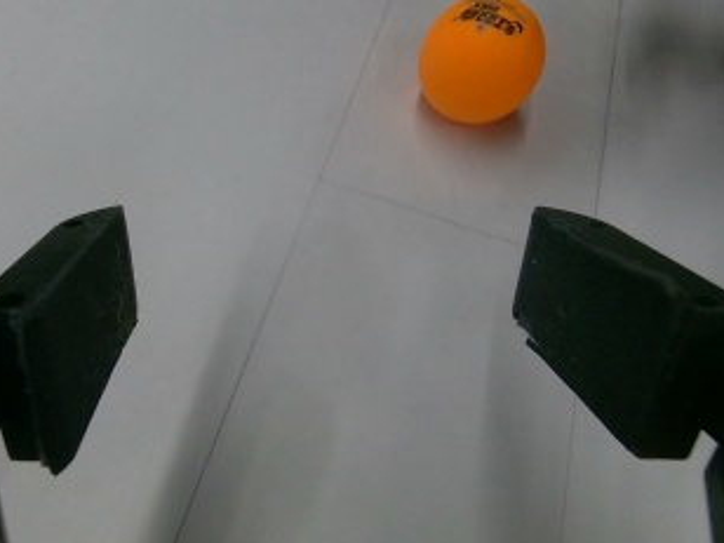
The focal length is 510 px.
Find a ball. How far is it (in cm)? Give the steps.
Pixel: (480, 57)
Endpoints: (419, 63), (544, 63)
Apparent span = 544 - 419 = 125 px
Real span ≈ 3.8 cm
Distance = focal length * real span / apparent span = 510 * 3.8 / 125 = 15.5 cm
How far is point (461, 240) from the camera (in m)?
0.17
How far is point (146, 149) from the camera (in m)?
0.17
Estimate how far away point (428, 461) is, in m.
0.14
